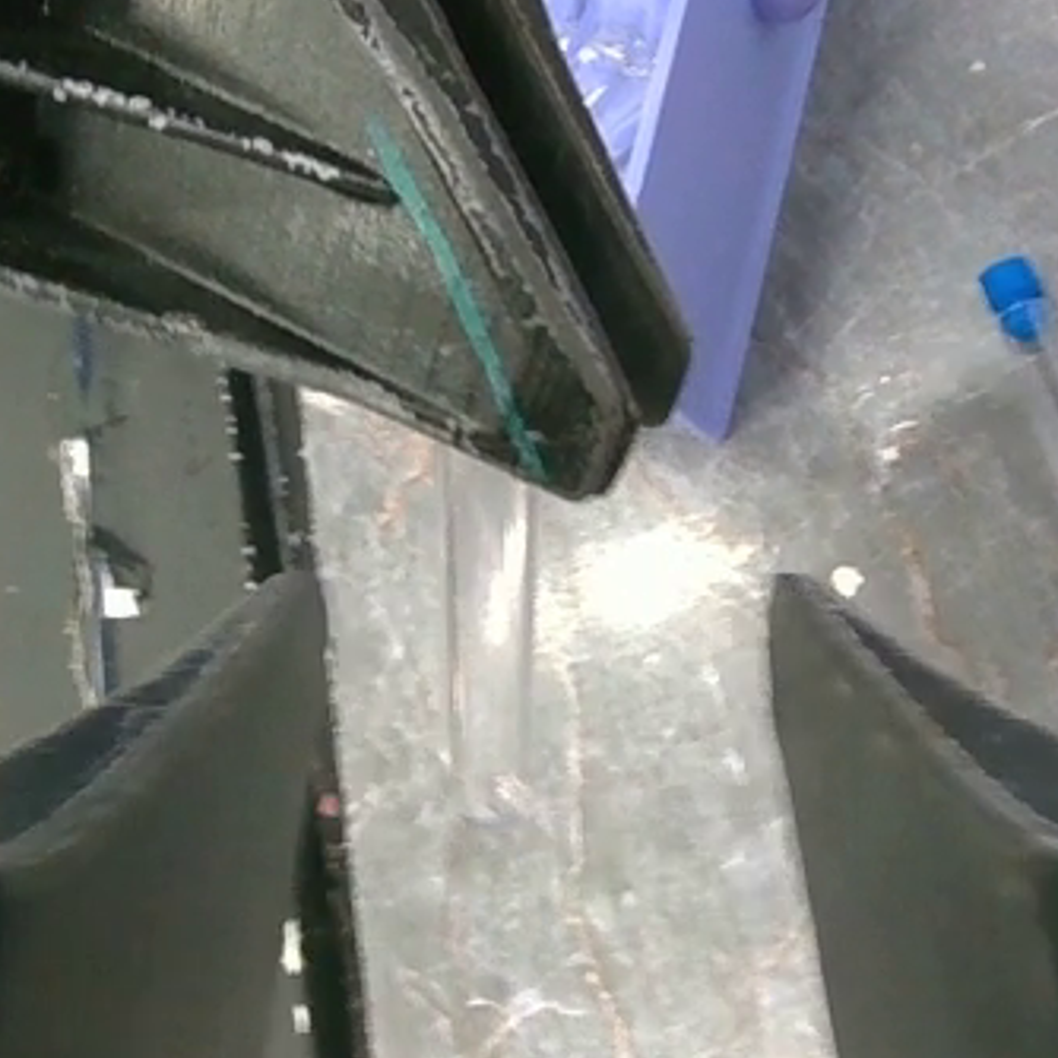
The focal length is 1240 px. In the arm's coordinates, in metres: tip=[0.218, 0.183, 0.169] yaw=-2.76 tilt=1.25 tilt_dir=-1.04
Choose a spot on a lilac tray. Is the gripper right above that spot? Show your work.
Lilac tray: at (711, 166)
Going straight down, the gripper lands at: (847, 750)
Offset right in the image ≈ -0.008 m
Offset up in the image ≈ 0.129 m
Image right, in the arm's axes = (cos(yaw), sin(yaw)) = (cos(-2.76), sin(-2.76)) = (-0.928, -0.372)
Image up, in the arm's axes = (-sin(yaw), cos(yaw)) = (0.372, -0.928)
Move = offset right × image right + offset up × image up = -0.008 × (-0.928, -0.372) + 0.129 × (0.372, -0.928) = (0.055, -0.117) m
Goal = tip + move = (0.218, 0.183) + (0.055, -0.117) = (0.273, 0.066) m
Distance to move = √(0.055² + (-0.117)²) = 0.129 m
Lined up (within 0.02 m)? 0.129 ≥ 0.02, so no
